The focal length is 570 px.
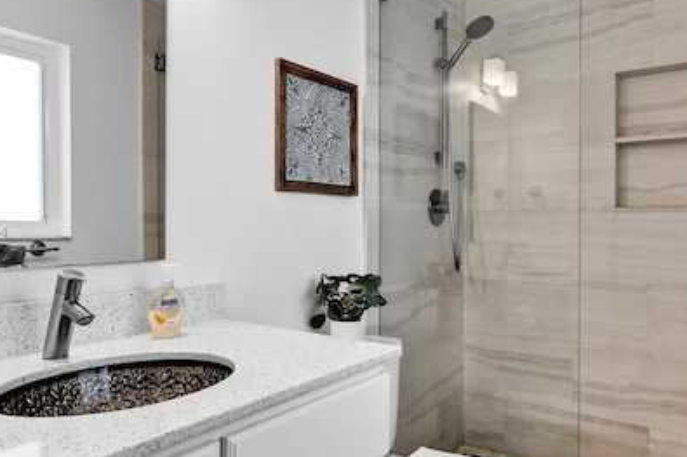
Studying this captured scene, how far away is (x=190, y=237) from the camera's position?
1.52 meters

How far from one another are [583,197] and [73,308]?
2.27m

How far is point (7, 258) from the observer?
1150mm

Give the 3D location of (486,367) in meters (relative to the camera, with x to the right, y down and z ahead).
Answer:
(0.57, 0.56, 2.31)

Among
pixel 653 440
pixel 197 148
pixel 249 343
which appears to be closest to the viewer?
pixel 249 343

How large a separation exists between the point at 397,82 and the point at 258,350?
147 centimetres

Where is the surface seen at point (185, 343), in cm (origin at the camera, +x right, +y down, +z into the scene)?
(-35, 26, 127)

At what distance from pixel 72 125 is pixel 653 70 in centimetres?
237

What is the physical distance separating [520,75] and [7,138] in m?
1.66

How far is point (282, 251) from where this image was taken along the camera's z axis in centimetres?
185

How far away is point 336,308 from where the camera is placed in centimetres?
187

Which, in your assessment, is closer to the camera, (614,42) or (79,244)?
(79,244)

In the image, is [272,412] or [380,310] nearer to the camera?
[272,412]

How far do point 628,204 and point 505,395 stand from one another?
3.47ft

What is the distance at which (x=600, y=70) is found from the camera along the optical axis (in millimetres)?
2605

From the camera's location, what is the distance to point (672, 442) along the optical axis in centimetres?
244

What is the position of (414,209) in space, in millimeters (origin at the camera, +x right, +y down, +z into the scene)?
(288, -77, 2322)

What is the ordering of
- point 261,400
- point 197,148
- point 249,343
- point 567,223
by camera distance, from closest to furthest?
point 261,400, point 249,343, point 197,148, point 567,223

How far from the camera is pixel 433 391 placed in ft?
7.86

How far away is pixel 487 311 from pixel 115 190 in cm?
148

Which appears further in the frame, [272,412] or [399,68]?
[399,68]

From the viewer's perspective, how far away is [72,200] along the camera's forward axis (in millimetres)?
1282

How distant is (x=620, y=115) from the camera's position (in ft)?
8.59
